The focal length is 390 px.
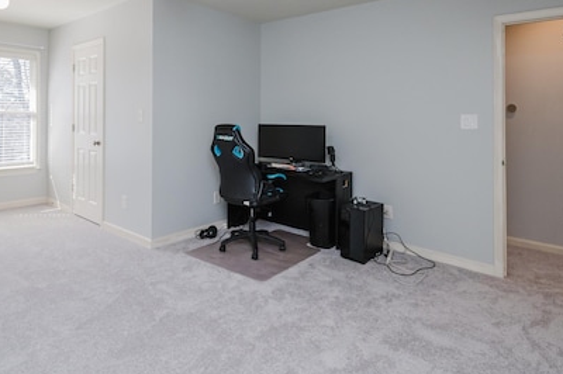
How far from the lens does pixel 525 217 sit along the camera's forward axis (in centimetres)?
415

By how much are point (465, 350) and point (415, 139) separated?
1947 mm

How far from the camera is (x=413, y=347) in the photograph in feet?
7.38

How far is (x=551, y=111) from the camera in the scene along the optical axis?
12.8ft

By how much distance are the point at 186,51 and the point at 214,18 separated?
565 mm

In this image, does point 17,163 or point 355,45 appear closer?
point 355,45

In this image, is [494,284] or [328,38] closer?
[494,284]

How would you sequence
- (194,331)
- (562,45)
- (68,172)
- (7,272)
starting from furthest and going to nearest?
(68,172) > (562,45) > (7,272) > (194,331)

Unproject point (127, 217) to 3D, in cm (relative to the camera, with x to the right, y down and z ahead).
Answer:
(-158, 30, 382)

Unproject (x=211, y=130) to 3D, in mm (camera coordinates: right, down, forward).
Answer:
(-764, -622, 4084)

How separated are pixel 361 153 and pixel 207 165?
5.20 feet

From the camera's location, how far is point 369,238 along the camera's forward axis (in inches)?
139

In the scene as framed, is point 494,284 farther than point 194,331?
Yes

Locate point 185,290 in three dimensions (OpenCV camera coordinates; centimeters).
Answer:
(-70, 73, 276)

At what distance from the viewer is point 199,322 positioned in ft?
7.71

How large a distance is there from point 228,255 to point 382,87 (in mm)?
2147

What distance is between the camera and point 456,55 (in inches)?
134

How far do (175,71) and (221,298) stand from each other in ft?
7.22

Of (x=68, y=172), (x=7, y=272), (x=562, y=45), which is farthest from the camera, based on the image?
(x=68, y=172)

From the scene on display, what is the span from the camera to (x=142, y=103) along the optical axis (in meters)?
3.53

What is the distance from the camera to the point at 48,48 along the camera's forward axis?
15.9 feet

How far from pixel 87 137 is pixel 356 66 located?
311 cm

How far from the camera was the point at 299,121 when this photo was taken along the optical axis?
4390mm
